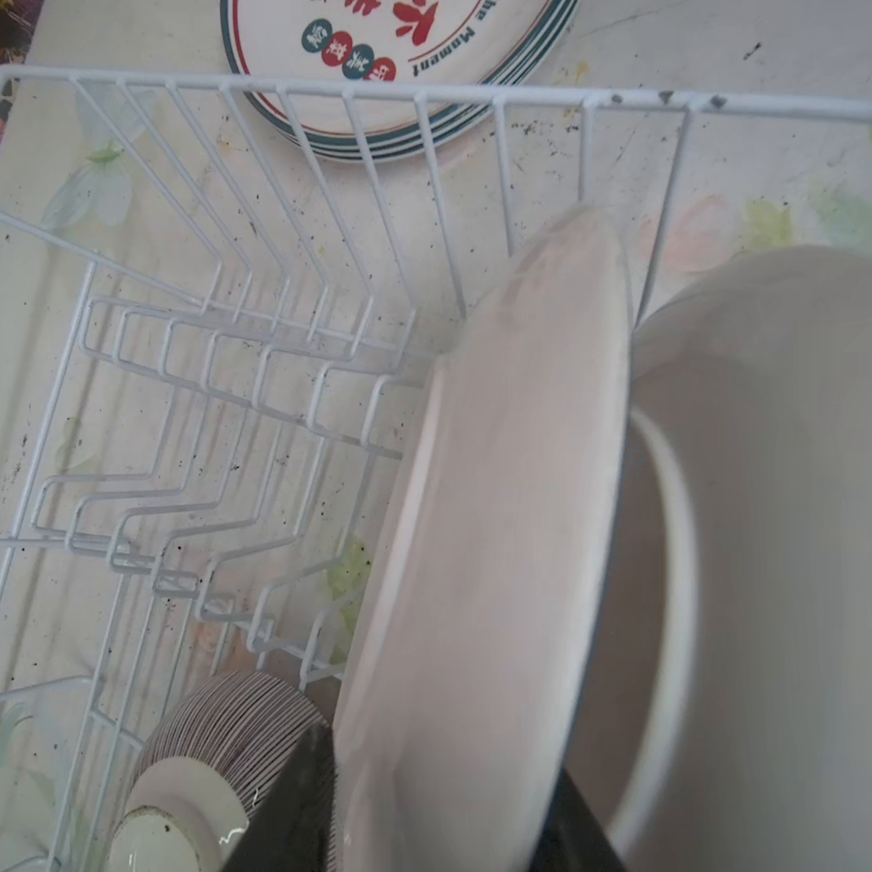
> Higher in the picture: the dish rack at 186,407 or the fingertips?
The dish rack at 186,407.
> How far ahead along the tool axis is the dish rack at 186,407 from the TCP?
~24 cm.
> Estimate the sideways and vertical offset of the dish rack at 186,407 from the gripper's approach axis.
Left by 14 cm; down by 3 cm.
